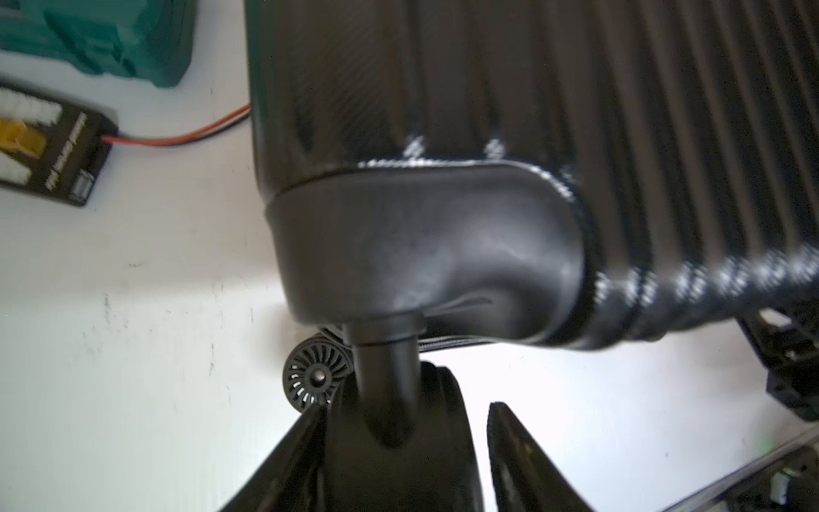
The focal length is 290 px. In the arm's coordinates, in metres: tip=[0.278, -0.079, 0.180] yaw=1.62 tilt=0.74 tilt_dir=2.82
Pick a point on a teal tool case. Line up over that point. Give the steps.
Teal tool case: at (123, 38)
Spot straight below the gripper: (408, 415)
Error right in the picture ≈ -0.165 m
Error up in the picture ≈ 0.206 m
Picture right, in the arm's axes = (cos(yaw), sin(yaw)) = (cos(1.62), sin(1.62)) = (-0.049, 0.999)
Picture up, in the arm's axes = (-sin(yaw), cos(yaw)) = (-0.999, -0.049)
Move = error right × picture right + error up × picture up = -0.165 × (-0.049, 0.999) + 0.206 × (-0.999, -0.049) = (-0.198, -0.175) m
New position = tip + move = (0.278, -0.079) + (-0.198, -0.175) = (0.080, -0.254) m
Distance to move = √((-0.198)² + (-0.175)²) = 0.264 m
Lined up already (within 0.02 m)? 0.264 ≥ 0.02, so no
